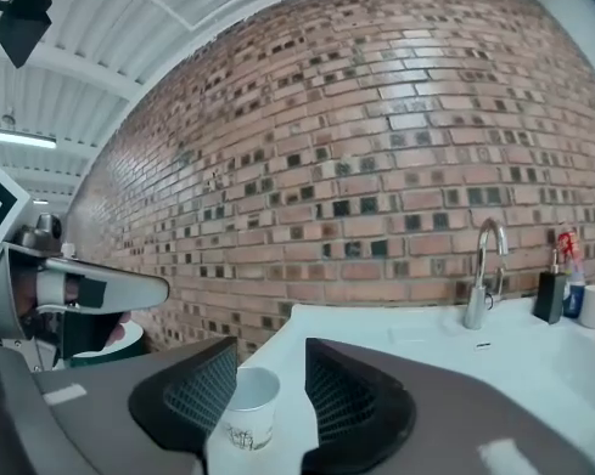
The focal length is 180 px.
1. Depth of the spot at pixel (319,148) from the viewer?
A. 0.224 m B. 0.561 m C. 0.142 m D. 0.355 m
B.
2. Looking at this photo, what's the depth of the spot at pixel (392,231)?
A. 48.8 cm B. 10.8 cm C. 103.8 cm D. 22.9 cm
A.
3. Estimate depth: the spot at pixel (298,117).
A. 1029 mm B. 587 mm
B.
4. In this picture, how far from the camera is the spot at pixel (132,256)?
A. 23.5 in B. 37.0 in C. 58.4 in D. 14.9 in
B.
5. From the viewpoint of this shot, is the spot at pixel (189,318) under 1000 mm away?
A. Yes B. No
A.
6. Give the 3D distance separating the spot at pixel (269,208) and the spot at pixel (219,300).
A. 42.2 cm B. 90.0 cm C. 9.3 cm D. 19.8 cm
A.
